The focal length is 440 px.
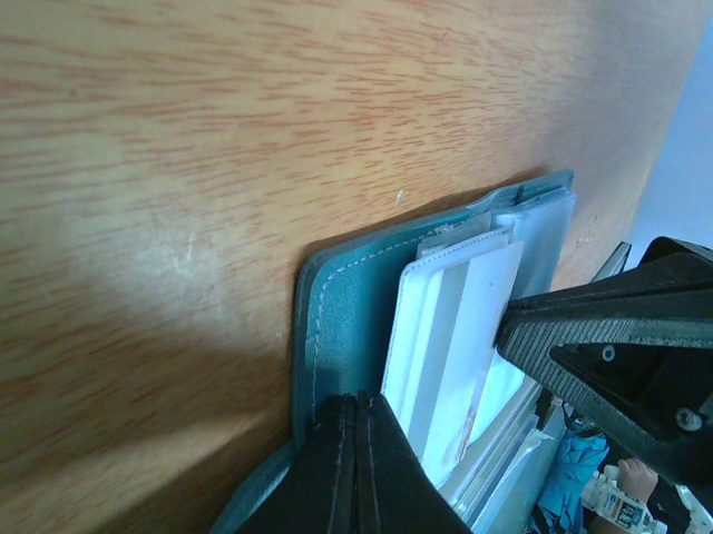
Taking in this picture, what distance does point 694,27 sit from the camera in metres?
0.413

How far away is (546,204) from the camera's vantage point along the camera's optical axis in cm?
14.4

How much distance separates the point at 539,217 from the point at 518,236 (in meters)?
0.015

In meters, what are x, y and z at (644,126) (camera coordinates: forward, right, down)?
(0.370, 0.250, -0.118)

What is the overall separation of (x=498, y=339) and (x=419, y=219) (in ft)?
0.222

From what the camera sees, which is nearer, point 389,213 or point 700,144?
point 389,213

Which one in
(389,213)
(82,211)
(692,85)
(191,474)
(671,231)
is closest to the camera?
(82,211)

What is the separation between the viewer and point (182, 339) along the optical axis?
2.40 inches

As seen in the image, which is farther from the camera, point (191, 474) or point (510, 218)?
point (510, 218)

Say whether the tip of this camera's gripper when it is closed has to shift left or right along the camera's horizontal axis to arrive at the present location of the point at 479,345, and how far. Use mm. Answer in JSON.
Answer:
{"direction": "right", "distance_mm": 38}

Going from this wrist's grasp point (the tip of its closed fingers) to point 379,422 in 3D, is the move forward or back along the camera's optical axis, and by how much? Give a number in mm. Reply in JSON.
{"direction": "back", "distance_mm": 17}

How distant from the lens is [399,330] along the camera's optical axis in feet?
0.310

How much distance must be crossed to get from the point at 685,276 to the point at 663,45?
0.835ft

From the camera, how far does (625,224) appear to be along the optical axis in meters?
0.526

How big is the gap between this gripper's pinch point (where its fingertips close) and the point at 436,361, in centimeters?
3.0

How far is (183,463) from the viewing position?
0.226ft

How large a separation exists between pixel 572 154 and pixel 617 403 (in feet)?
0.383

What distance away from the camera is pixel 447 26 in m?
0.088

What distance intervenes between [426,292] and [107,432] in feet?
0.215

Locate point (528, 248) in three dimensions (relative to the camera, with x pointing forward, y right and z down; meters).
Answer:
(0.146, 0.059, -0.005)

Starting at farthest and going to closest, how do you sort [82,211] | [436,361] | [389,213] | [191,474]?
[436,361], [389,213], [191,474], [82,211]

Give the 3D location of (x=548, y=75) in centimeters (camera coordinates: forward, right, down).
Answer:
(14.4, 6.5, -6.3)

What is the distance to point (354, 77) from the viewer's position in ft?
0.235

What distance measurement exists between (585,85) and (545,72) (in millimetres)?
56

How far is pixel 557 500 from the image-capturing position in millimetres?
748

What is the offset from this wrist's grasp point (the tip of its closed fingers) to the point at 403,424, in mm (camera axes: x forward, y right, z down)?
(17, 13, 8)
